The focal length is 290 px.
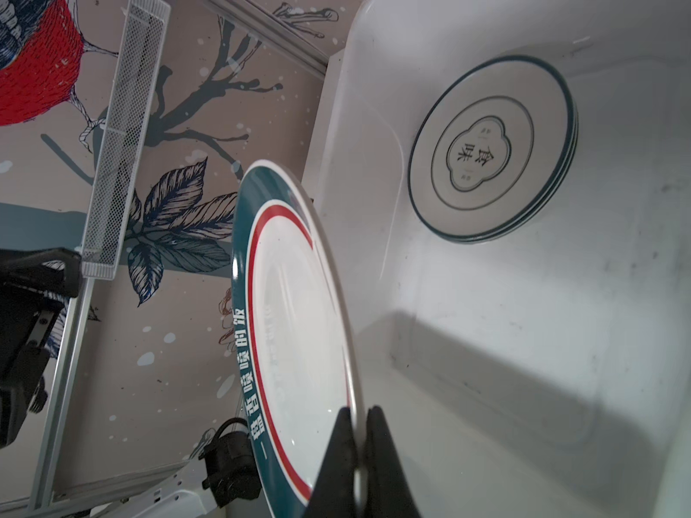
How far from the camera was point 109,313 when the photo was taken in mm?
638

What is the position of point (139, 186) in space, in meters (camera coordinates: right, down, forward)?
(-0.419, -0.140, 0.615)

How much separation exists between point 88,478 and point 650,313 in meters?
1.018

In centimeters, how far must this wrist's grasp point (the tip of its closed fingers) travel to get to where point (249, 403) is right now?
14.7

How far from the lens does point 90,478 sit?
68.7 centimetres

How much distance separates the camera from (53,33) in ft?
1.662

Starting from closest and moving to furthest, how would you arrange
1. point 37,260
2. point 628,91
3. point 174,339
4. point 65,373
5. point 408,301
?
point 628,91
point 37,260
point 408,301
point 65,373
point 174,339

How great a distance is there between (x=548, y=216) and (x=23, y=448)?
3.141 feet

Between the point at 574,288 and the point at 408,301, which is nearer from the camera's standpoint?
the point at 574,288

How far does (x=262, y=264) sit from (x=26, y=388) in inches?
9.18

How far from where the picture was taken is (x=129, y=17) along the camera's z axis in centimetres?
51.3

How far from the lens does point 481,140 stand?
31.2 centimetres

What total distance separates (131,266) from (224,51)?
476 millimetres

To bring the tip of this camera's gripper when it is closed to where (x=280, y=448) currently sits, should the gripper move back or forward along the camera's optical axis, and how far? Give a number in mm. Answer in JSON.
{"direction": "forward", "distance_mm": 86}

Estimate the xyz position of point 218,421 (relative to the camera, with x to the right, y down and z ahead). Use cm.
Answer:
(-34.4, 41.5, 82.0)

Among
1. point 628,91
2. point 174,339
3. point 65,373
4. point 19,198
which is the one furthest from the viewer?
point 174,339

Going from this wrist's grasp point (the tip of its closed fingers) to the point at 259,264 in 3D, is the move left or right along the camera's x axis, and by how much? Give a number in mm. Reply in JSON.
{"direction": "left", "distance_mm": 61}

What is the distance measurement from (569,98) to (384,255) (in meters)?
0.236

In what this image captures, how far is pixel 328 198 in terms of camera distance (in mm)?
327

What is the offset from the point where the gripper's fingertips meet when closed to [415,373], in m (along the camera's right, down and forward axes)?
(0.084, 0.084, 0.265)

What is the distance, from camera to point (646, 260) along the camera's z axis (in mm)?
203

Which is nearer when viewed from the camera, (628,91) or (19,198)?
(628,91)

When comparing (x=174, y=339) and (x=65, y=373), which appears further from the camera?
(x=174, y=339)

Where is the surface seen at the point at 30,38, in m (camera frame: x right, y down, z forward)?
(-0.511, -0.336, 0.496)

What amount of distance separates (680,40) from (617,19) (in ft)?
0.154

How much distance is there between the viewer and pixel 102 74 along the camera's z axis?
1.798 feet

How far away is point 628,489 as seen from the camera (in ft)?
0.631
